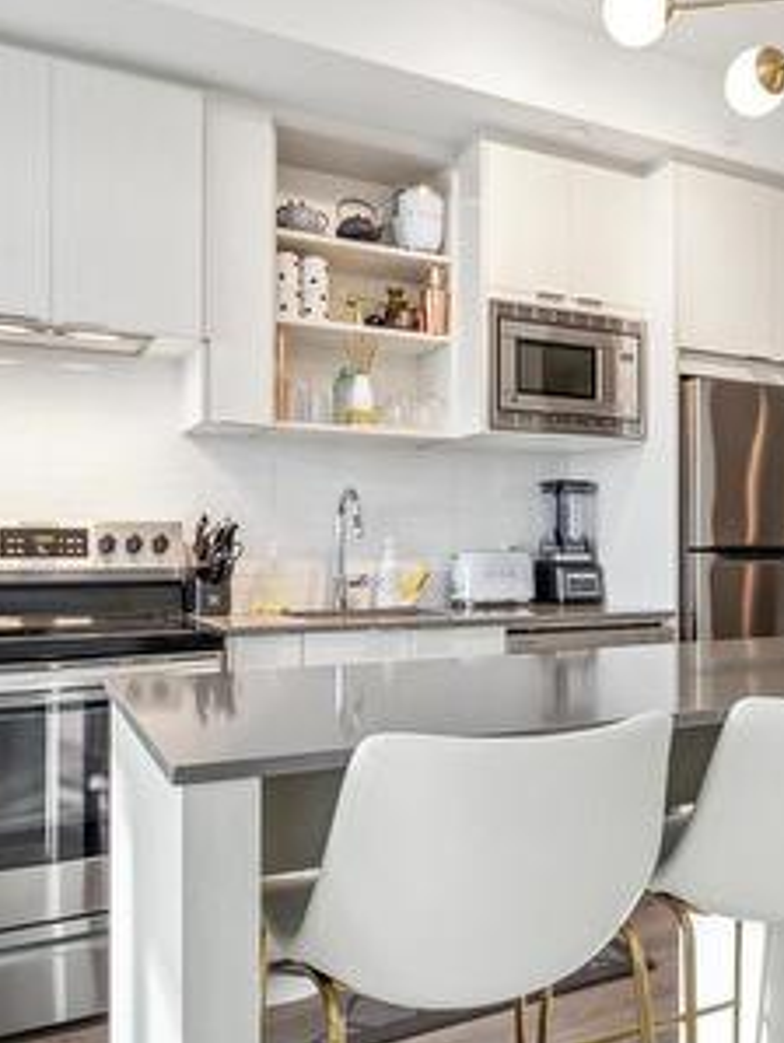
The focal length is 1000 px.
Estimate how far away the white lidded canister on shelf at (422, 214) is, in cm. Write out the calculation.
Edge pixels: (419, 184), (419, 252)
Physical span ~ 23.0 cm
Span in pixels = 252 - 184 = 68 px
Depth = focal length * physical span / span in pixels = 1000 * 23.0 / 68 = 338.2 cm
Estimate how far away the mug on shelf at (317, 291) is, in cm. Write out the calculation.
Edge pixels: (315, 255), (315, 319)
Physical span ~ 20.6 cm
Span in pixels = 319 - 255 = 64 px
Depth = focal length * physical span / span in pixels = 1000 * 20.6 / 64 = 321.9 cm
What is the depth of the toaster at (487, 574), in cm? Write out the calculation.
Edge pixels: (450, 577), (534, 577)
Physical span ~ 29.6 cm
Span in pixels = 534 - 450 = 84 px
Depth = focal length * physical span / span in pixels = 1000 * 29.6 / 84 = 352.4 cm
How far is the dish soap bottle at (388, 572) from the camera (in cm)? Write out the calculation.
Edge pixels: (388, 536), (385, 608)
Physical span ~ 25.0 cm
Span in pixels = sqrt((388 - 385)**2 + (608 - 536)**2) = 72 px
Depth = focal length * physical span / span in pixels = 1000 * 25.0 / 72 = 347.2 cm
